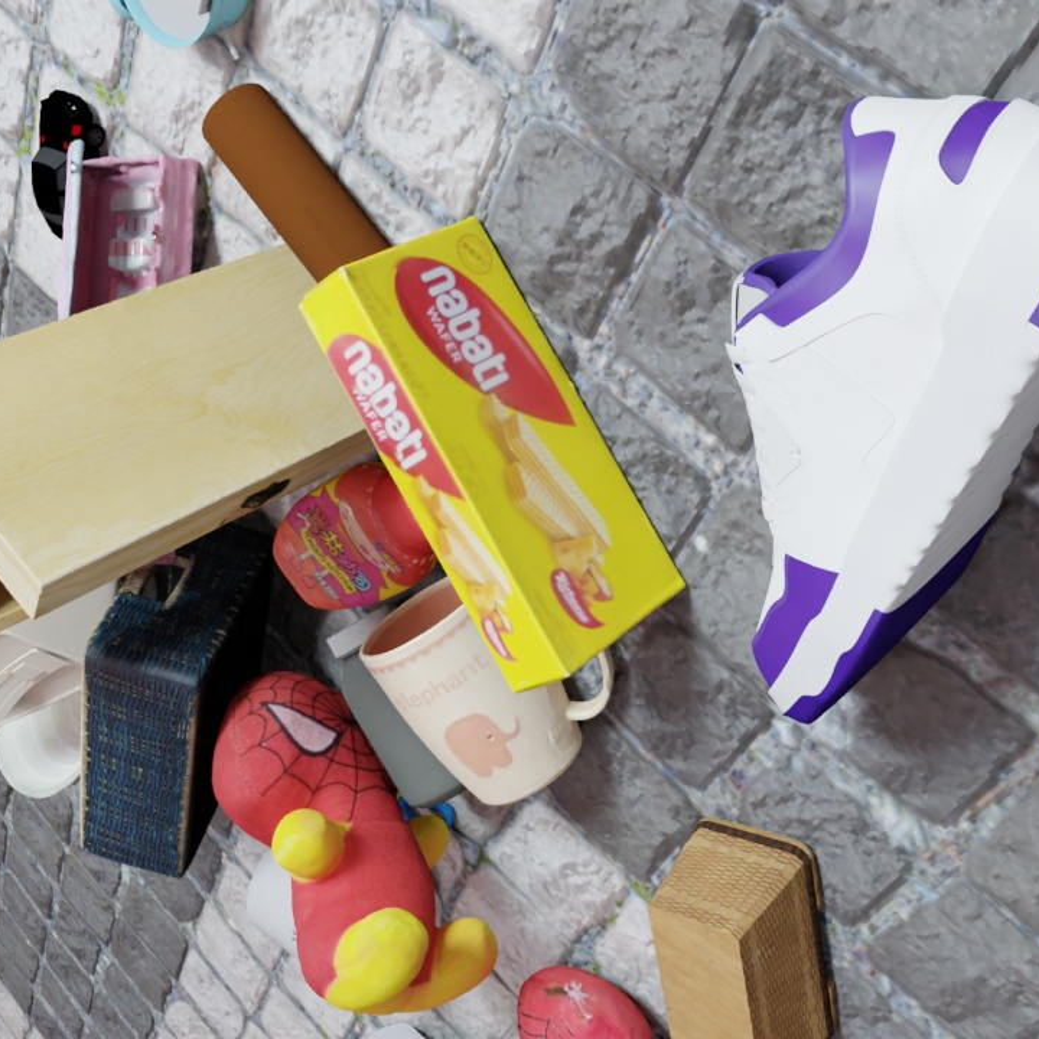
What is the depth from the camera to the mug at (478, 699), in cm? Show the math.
Edge pixels: (413, 596), (572, 763)
Physical span across the line of sight ≈ 11.7 cm
Apparent span = √((572 - 413)² + (763 - 596)²) = 231 px
Focal length ≈ 1320 px
Distance from the camera = focal length · physical span / apparent span = 1320 · 11.7 / 231 = 66.9 cm
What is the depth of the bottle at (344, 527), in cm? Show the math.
Edge pixels: (287, 580), (411, 510)
Physical span across the line of sight ≈ 7.6 cm
Apparent span = √((411 - 287)² + (580 - 510)²) = 142 px
Distance from the camera = focal length · physical span / apparent span = 1320 · 7.6 / 142 = 70.6 cm
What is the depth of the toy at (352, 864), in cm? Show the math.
Edge pixels: (262, 675), (428, 1009)
Physical span across the line of sight ≈ 21.3 cm
Apparent span = √((428 - 262)² + (1009 - 675)²) = 373 px
Distance from the camera = focal length · physical span / apparent span = 1320 · 21.3 / 373 = 75.4 cm
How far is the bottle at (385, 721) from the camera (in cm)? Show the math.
Edge pixels: (352, 623), (433, 807)
Physical span across the line of sight ≈ 11.3 cm
Apparent span = √((433 - 352)² + (807 - 623)²) = 201 px
Distance from the camera = focal length · physical span / apparent span = 1320 · 11.3 / 201 = 74.2 cm
